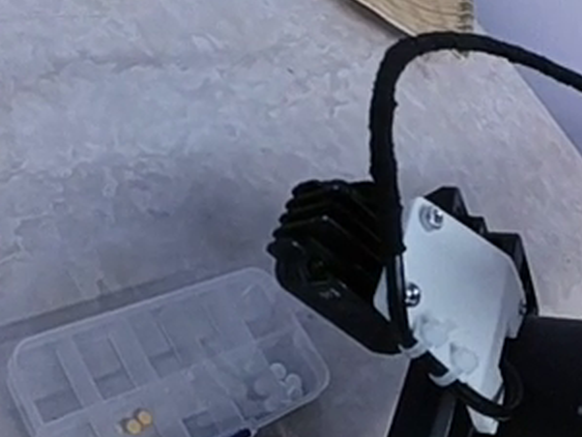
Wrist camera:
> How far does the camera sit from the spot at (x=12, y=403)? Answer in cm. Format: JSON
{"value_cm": 23.7}
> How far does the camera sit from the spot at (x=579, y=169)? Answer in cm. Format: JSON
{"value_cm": 62.8}
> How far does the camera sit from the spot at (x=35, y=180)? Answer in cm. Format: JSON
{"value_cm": 30.1}
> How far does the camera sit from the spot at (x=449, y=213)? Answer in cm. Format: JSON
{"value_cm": 21.0}
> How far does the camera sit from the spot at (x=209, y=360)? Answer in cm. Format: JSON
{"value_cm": 29.5}
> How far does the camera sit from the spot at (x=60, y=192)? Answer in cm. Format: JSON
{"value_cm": 30.5}
